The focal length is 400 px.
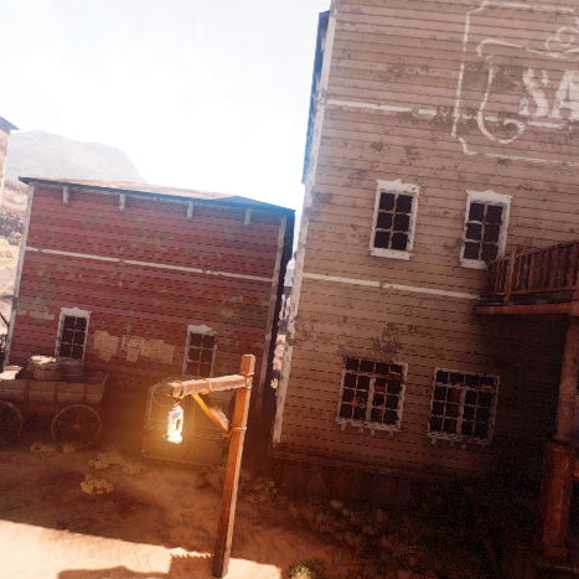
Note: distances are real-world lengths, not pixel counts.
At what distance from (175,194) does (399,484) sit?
10.0 metres

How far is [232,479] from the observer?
5.88 m

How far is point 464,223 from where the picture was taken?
9106 millimetres

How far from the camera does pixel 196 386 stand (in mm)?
5037

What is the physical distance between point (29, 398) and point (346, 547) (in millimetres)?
8012

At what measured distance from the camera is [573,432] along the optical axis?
15881 millimetres

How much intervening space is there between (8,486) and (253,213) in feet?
29.3

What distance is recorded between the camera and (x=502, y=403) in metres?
8.92

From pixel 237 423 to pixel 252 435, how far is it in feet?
20.7

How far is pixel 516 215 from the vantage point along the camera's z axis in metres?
9.16

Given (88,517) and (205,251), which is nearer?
(88,517)

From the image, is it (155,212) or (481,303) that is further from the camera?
(155,212)

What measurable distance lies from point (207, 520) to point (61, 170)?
8852 cm

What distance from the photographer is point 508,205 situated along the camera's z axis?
360 inches

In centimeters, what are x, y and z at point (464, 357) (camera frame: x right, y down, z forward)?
(385, 153, 897)

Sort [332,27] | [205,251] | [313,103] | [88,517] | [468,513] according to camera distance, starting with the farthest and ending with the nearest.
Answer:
[313,103] → [205,251] → [332,27] → [468,513] → [88,517]

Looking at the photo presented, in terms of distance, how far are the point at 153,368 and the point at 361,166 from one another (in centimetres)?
819

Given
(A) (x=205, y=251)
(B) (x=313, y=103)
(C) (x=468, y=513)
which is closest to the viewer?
(C) (x=468, y=513)

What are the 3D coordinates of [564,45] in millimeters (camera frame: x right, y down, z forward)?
(6118, -5437, 9415)

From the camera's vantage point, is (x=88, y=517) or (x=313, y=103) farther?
(x=313, y=103)

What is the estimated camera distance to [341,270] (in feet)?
29.7

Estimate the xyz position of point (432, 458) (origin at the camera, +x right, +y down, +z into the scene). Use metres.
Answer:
(3.13, 3.75, 8.85)

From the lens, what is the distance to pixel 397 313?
9012 mm
